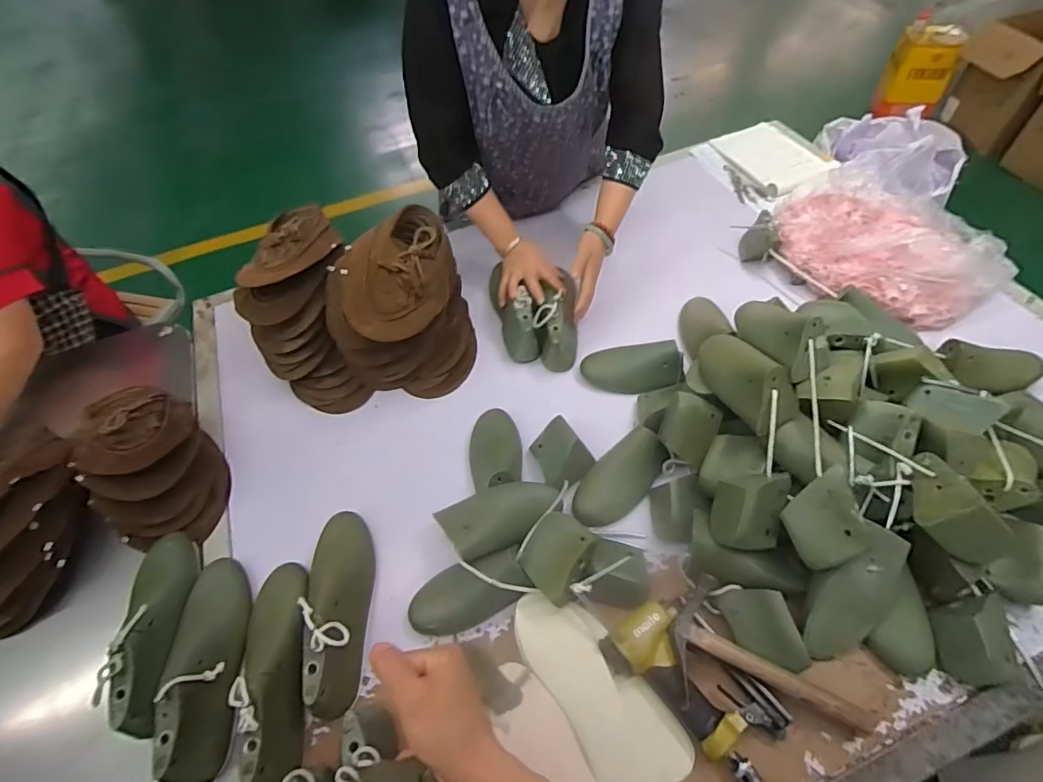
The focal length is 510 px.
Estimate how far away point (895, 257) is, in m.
0.920
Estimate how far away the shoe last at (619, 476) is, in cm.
80.1
